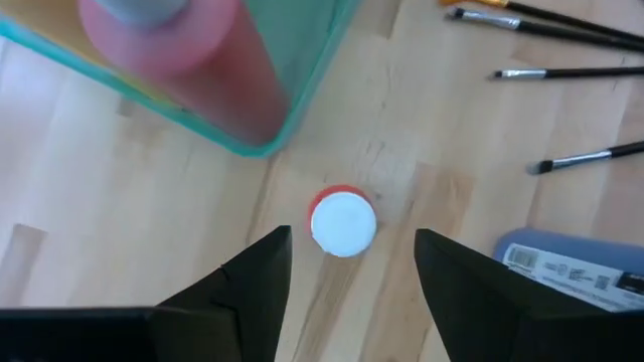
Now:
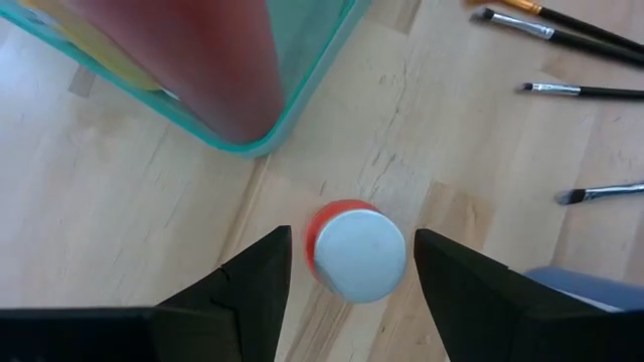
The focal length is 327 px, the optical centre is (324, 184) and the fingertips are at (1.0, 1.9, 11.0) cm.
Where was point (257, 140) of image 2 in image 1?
[268, 142]
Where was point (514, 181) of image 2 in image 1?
[490, 157]
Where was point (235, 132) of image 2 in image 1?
[251, 137]
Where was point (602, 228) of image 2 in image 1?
[570, 192]
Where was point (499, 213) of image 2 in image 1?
[478, 186]
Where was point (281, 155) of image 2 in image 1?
[290, 150]
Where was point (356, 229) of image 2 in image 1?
[338, 207]
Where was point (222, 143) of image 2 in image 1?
[242, 148]
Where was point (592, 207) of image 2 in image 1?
[560, 175]
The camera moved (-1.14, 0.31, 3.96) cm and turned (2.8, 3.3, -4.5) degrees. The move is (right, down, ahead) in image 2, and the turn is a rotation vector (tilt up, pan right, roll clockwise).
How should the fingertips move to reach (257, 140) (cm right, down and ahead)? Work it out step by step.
In image 1: (268, 142)
Lens distortion: small
Corrected for the turn = (268, 142) rotated by (-2.8, -3.3, 4.5) degrees = (252, 153)
Shift in y = 153 - 140 = 13 px
Pixels from centre = 153 - 184 = -31 px
Depth = (focal length · move down - pixels from centre · move ahead) / shift = (327 · 0.31 - (-31) · 3.96) / 13 = (101.37 - (-122.76)) / 13 = 224.13 / 13 = 17.2 cm
Right of the camera = (x - centre x) · depth / focal length = (257 - 324) · 17.2 / 327 = -3.5 cm
Down from the camera = (y - centre y) · depth / focal length = (140 - 184) · 17.2 / 327 = -2.3 cm
From the fingertips = (right, down, depth) - fingertips = (-3.5, -2.3, 17.2) - (1.0, 1.9, 11.0) = (-4.5, -4.2, 6.2) cm
Would the fingertips close on that exact spot? no
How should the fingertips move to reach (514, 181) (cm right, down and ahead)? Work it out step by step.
In image 1: (490, 157)
Lens distortion: small
Corrected for the turn = (490, 157) rotated by (-2.8, -3.3, 4.5) degrees = (468, 186)
Shift in x = 468 - 514 = -46 px
Pixels from centre = 468 - 324 = 144 px
Depth = (focal length · move right - pixels from centre · move ahead) / shift = (327 · (-1.14) - 144 · 3.96) / (-46) = (-372.78 - 570.24) / (-46) = -943.02 / (-46) = 20.5 cm
Right of the camera = (x - centre x) · depth / focal length = (514 - 324) · 20.5 / 327 = 11.9 cm
Down from the camera = (y - centre y) · depth / focal length = (181 - 184) · 20.5 / 327 = -0.2 cm
From the fingertips = (right, down, depth) - fingertips = (11.9, -0.2, 20.5) - (1.0, 1.9, 11.0) = (10.9, -2.1, 9.5) cm
Would the fingertips close on that exact spot? no
